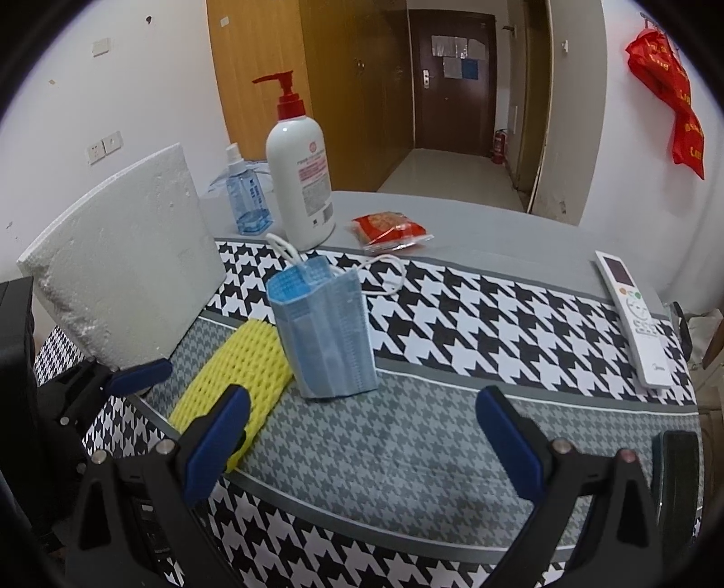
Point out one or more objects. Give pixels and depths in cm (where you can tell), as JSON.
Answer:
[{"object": "red snack packet", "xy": [391, 230], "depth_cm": 27.2}, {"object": "dark phone", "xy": [674, 479]}, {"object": "white pump bottle", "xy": [300, 180], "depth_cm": 24.8}, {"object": "blue spray bottle", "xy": [246, 198], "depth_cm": 31.9}, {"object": "white remote", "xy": [633, 316]}]

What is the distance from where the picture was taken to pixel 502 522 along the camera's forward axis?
10.8cm

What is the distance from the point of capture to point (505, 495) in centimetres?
12.0

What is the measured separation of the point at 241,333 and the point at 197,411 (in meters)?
0.072

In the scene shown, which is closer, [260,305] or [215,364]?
[215,364]

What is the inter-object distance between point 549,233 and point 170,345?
1.511 ft

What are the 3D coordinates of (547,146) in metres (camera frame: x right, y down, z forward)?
(1.174, -1.029, 1.247)

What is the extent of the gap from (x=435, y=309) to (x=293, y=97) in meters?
0.240

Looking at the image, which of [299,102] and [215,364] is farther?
[299,102]

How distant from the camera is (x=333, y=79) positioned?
1.121m

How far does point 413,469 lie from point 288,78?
33.1cm

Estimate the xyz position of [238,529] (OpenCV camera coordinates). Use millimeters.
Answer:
(-75, 135, 115)

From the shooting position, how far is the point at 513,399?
0.164 metres

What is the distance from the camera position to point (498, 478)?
0.129 metres

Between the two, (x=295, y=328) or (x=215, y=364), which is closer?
(x=295, y=328)

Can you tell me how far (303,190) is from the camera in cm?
25.6

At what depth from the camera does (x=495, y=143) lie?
2.646m

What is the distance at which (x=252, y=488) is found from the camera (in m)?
0.136
